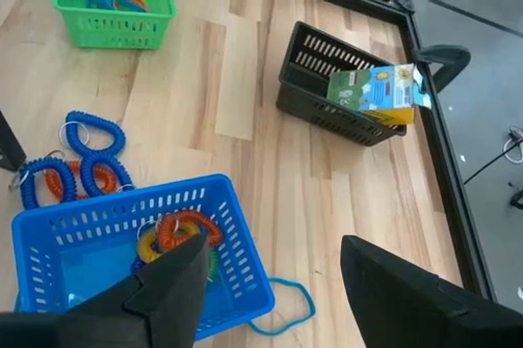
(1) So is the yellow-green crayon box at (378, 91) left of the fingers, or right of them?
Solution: right
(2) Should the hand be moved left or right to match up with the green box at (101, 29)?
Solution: left
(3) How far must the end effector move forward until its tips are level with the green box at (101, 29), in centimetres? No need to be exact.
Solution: 28
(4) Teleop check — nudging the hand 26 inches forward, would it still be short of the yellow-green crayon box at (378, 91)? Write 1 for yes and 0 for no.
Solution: 0
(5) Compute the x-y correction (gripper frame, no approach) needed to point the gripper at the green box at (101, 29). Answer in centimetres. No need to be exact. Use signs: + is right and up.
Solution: [-16, 9]
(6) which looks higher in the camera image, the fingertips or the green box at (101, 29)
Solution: the green box at (101, 29)
